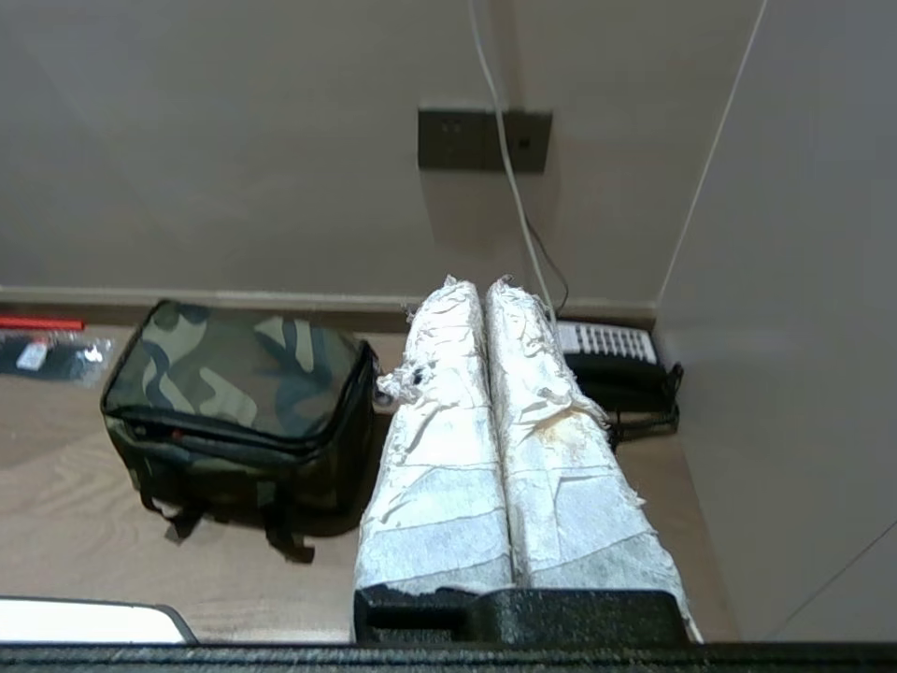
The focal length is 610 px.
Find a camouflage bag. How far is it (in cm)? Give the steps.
Pixel: (237, 395)
Endpoints: (102, 399), (365, 454)
Span in the image = sqrt((365 - 102)^2 + (454 - 399)^2) = 269 px
Actual span: about 34.0 cm
Distance = focal length * actual span / span in the image = 610 * 34.0 / 269 = 77.1 cm
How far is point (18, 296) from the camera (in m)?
1.03
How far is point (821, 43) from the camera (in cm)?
58.1
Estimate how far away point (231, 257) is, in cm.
96.6
